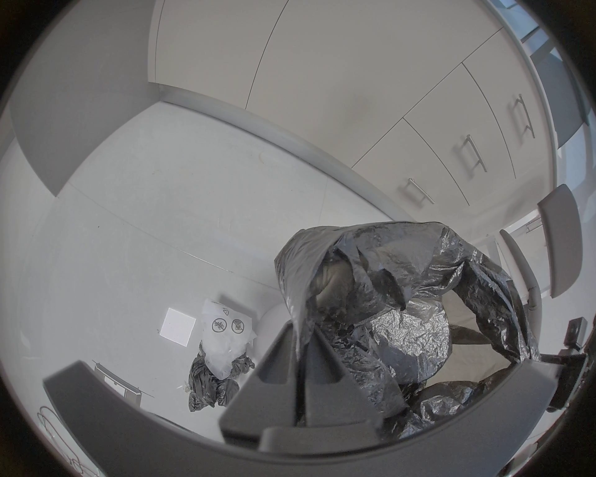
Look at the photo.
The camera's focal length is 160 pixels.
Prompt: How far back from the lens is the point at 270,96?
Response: 328 millimetres

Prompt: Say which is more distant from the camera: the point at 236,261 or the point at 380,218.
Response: the point at 380,218

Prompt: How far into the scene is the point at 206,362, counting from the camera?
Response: 197 millimetres

